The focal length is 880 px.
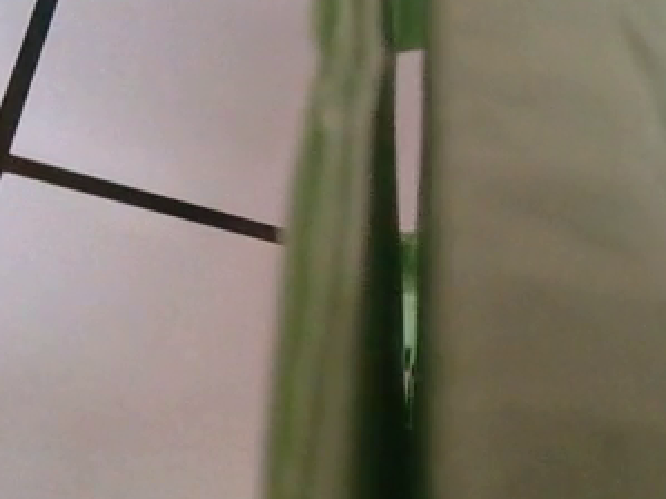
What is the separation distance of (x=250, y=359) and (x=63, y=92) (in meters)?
0.065

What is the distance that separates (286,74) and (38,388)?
0.298 feet

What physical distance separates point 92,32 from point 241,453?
94mm

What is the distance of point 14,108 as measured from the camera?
0.568 ft

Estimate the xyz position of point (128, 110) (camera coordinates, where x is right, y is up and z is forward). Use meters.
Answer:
(-0.041, 0.028, 0.183)

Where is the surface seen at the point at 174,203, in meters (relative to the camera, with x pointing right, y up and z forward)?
(-0.031, 0.009, 0.177)

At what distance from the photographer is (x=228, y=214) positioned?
7.11 inches

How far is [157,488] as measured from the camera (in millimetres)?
150

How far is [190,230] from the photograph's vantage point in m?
0.175

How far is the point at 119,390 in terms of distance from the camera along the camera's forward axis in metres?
0.156

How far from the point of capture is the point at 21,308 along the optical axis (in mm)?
156

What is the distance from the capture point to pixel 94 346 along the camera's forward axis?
0.158 metres

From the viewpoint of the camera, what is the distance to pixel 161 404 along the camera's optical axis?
0.157 metres

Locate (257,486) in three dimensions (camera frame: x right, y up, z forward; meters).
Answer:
(-0.013, -0.042, 0.157)

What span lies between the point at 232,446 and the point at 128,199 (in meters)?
0.052

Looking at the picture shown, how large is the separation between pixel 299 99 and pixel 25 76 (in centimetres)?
5.8

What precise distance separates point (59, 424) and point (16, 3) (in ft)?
0.291

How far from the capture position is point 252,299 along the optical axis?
0.174 m
